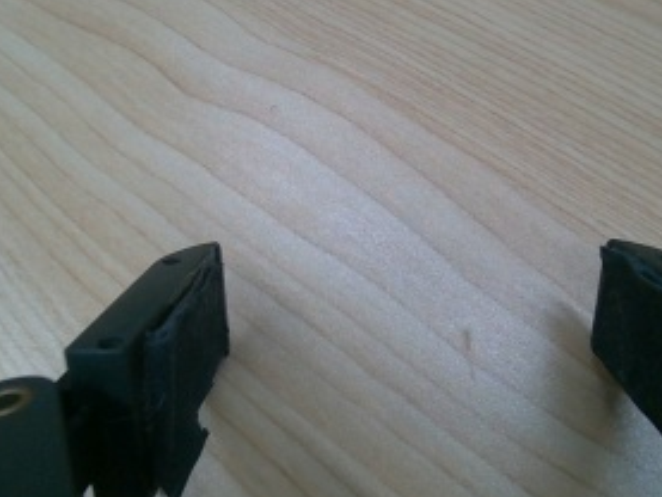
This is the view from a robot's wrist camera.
When the table @ x=397, y=130 and the point at x=254, y=474 are compared by distance to the camera, the closer is the point at x=254, y=474.
The real-world distance between the point at x=230, y=285 and the point at x=316, y=333 is approximately 2.2 cm.
The point at x=230, y=390 has a depth from the camera of 10.2 cm.
Measured point to point, the point at x=610, y=232 and the table @ x=397, y=130 are 5.6 cm apart.
Taking depth into account, the point at x=254, y=474 and the point at x=230, y=390 are 1.6 cm apart.
From the viewpoint of this photo, the point at x=450, y=175 is 12.3 cm away.
